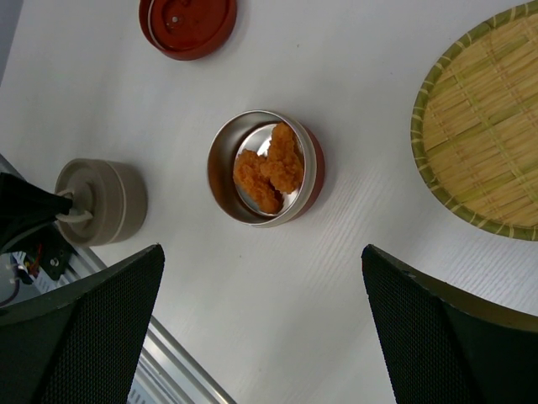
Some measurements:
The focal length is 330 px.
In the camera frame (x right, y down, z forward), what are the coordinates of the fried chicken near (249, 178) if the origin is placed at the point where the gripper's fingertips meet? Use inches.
(-0.6, -1.8, 7.1)
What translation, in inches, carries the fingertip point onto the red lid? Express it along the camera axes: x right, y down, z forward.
(-3.7, -8.9, 9.3)
